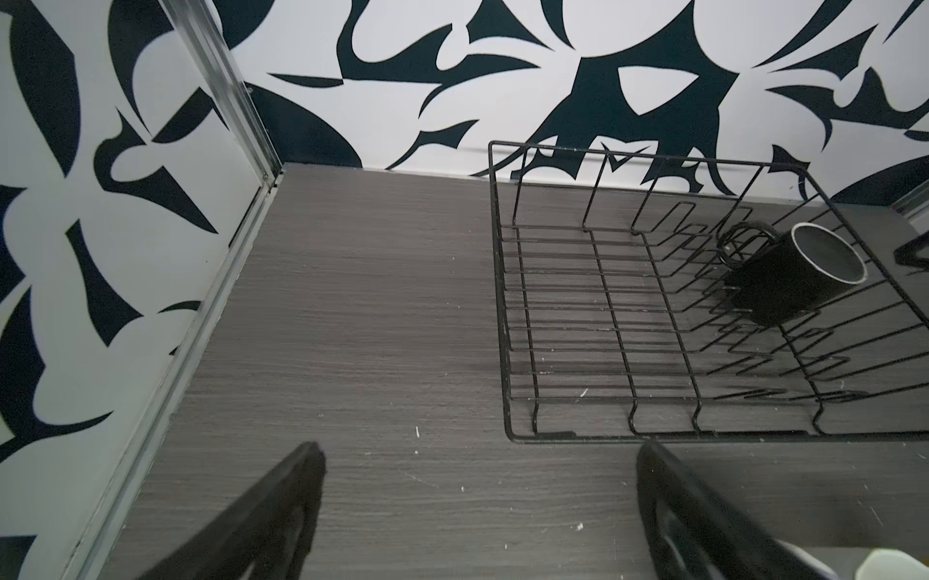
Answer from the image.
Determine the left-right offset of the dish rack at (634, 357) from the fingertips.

19.6 cm right

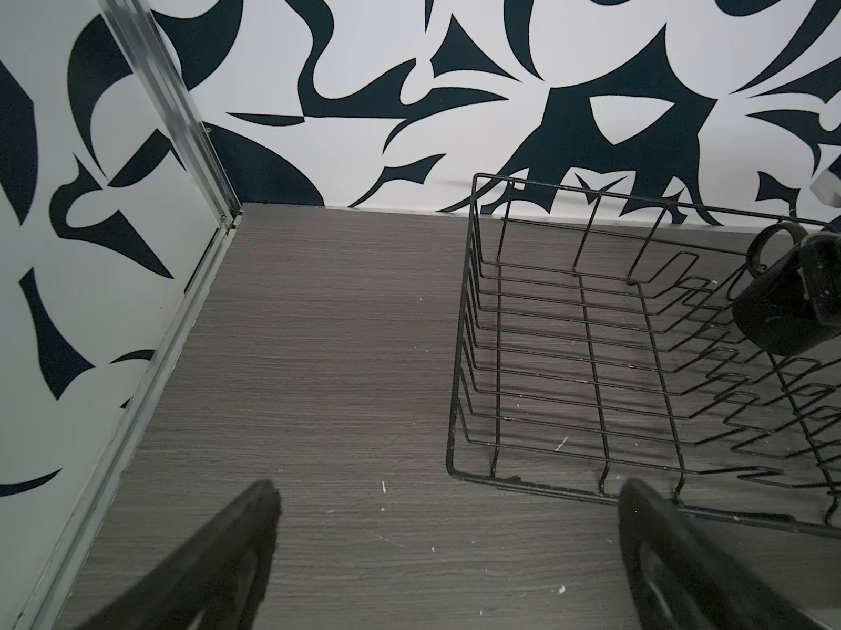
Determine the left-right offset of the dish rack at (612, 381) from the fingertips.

20.0 cm right

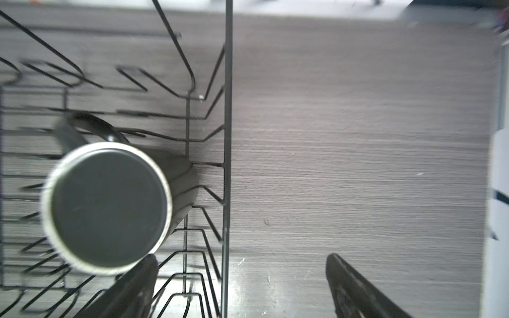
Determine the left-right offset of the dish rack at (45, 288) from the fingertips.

26.4 cm left

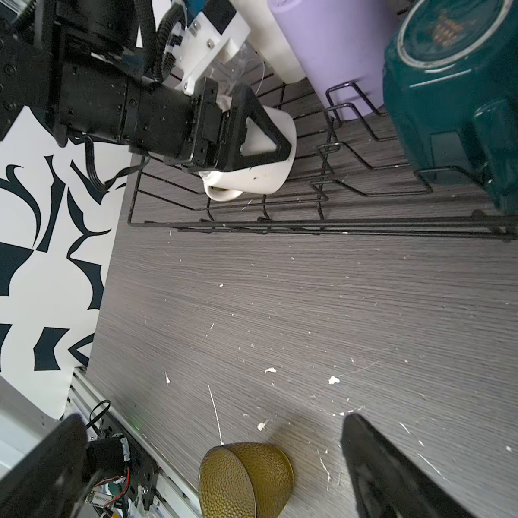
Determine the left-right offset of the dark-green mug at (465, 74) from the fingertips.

12.1 cm right

